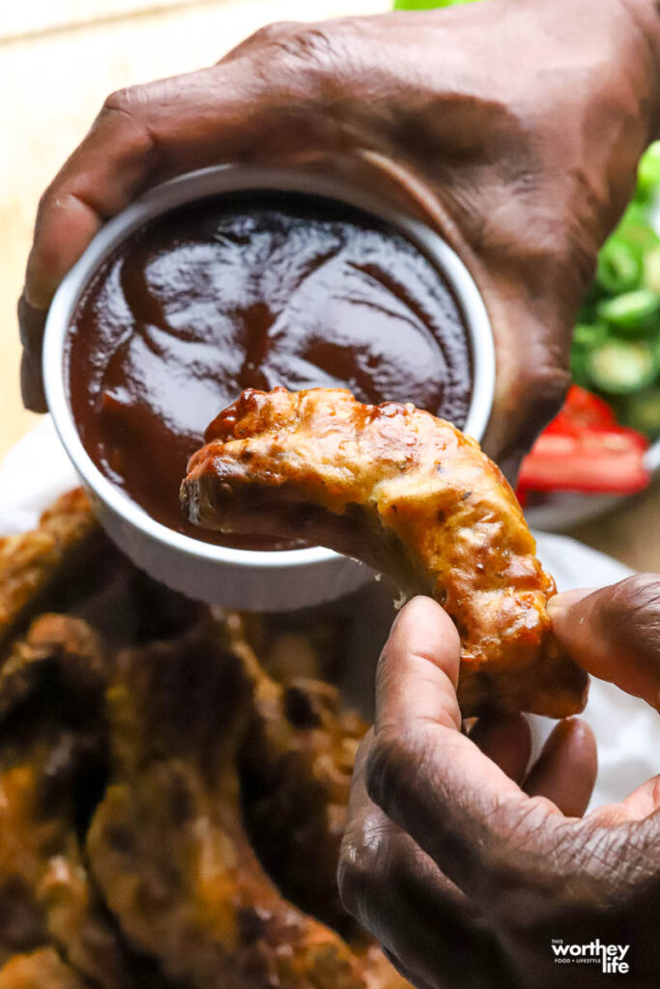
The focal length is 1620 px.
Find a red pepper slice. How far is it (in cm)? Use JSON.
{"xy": [586, 452], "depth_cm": 47.7}
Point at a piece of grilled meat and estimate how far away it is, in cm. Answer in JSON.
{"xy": [395, 525], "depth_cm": 29.5}
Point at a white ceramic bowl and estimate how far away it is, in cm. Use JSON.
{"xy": [174, 546], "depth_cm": 33.9}
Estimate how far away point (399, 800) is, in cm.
28.0
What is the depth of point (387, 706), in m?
0.283
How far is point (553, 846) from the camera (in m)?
0.271
